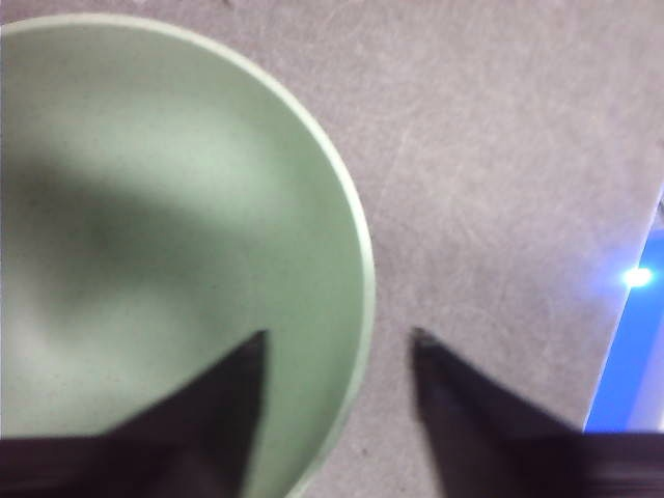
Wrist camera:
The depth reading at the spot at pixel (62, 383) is 21 cm.
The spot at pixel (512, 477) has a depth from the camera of 7 cm.
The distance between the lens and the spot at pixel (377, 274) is 25 cm.
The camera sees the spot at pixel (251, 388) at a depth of 11 cm.
